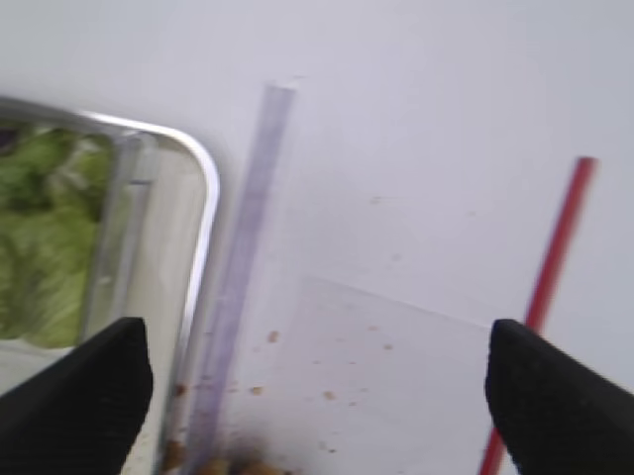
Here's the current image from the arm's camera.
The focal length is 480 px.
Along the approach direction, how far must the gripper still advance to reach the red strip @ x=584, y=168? 15.3 centimetres
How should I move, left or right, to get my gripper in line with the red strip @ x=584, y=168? Right
